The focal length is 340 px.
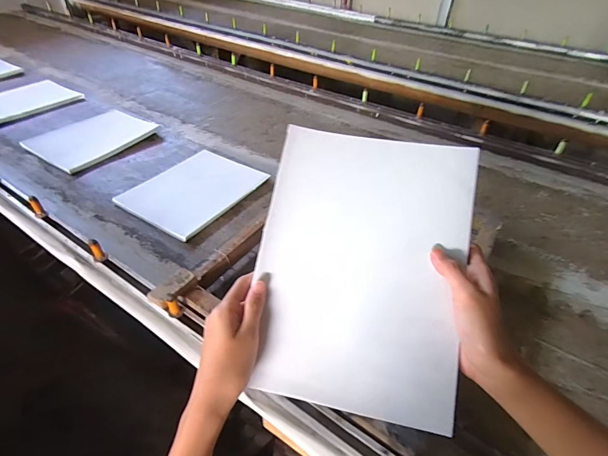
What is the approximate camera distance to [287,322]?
0.336 meters

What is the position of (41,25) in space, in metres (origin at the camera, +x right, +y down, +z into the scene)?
(-1.287, -0.991, 1.686)

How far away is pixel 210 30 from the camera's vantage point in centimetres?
171.9

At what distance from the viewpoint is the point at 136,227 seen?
702 millimetres

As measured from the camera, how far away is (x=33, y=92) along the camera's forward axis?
3.706ft

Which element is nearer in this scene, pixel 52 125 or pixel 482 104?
pixel 52 125

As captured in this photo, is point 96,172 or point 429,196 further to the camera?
point 96,172

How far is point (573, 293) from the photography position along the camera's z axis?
2.024 feet

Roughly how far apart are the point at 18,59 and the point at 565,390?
2.024 m

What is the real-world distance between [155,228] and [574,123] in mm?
1303

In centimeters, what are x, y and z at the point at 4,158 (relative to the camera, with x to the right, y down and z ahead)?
(-75.0, -17.4, 86.1)

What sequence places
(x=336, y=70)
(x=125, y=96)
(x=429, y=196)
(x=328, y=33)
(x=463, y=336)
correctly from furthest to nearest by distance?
(x=328, y=33) → (x=336, y=70) → (x=125, y=96) → (x=429, y=196) → (x=463, y=336)

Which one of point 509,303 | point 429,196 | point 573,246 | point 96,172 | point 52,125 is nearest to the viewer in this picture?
point 429,196

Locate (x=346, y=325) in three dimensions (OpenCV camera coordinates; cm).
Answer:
(4.2, 9.6, 34.0)

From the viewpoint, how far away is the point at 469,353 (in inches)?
11.38

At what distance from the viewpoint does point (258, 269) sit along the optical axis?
1.123 feet

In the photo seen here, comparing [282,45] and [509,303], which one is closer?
[509,303]

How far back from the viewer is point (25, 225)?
698 mm

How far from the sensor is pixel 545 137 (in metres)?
1.702

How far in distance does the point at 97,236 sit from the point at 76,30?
153.4 centimetres

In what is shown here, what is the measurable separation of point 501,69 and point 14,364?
2.190m

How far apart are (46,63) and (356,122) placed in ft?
4.303

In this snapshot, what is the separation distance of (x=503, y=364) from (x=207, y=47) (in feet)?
6.753
